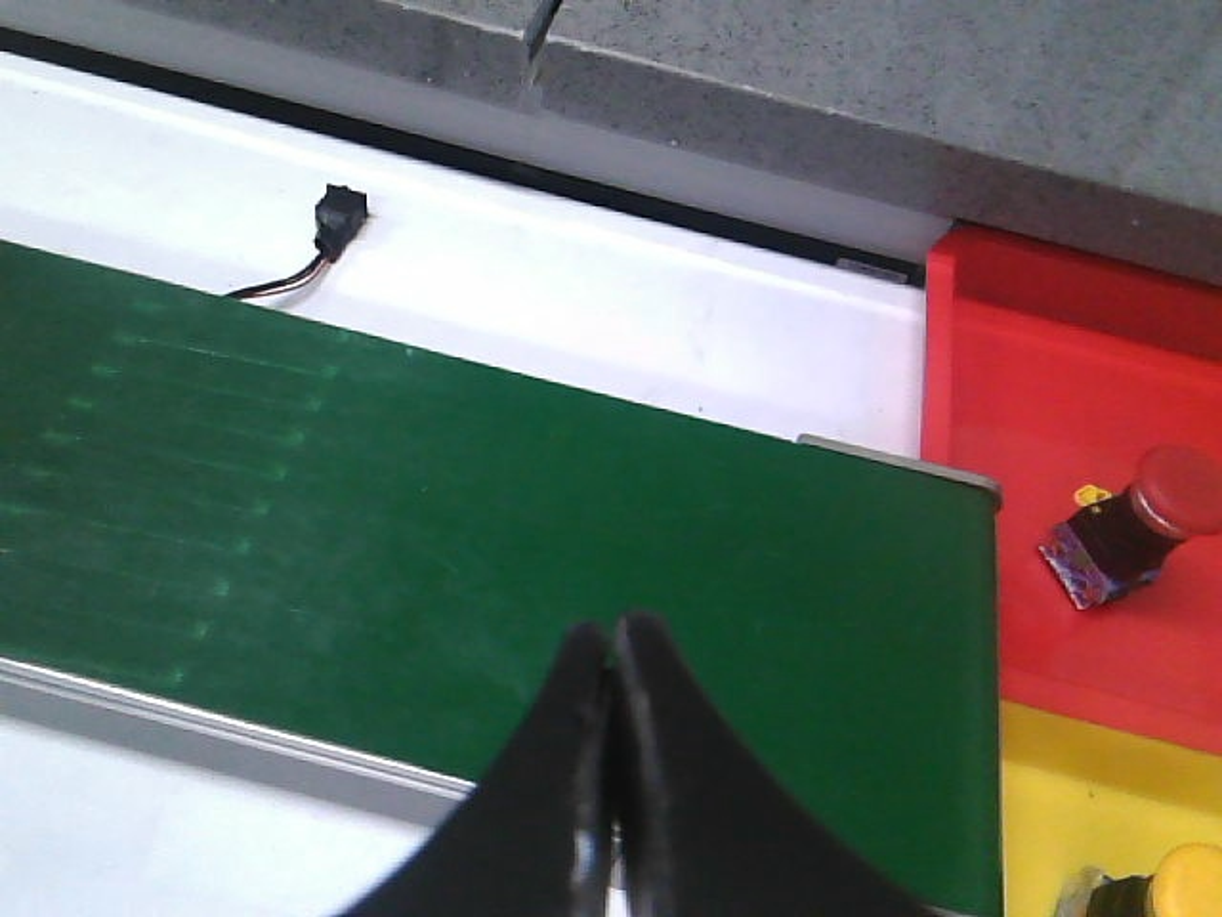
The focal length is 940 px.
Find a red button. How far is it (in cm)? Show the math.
Position in the image: (1177, 486)
Edge pixels: (1178, 446), (1178, 535)
Span in pixels = 535 - 446 = 89 px
True span ≈ 3.6 cm
Distance from the camera = focal length × true span / span in pixels = 940 × 3.6 / 89 = 38.0 cm
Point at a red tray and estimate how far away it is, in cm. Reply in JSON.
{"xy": [1072, 362], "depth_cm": 48.7}
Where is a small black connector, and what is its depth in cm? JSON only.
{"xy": [340, 211], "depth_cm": 47.0}
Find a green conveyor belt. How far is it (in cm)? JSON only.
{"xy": [277, 520], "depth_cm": 30.7}
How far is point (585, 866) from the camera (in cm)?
6.5
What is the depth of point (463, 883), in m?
0.063
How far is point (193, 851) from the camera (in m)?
0.312
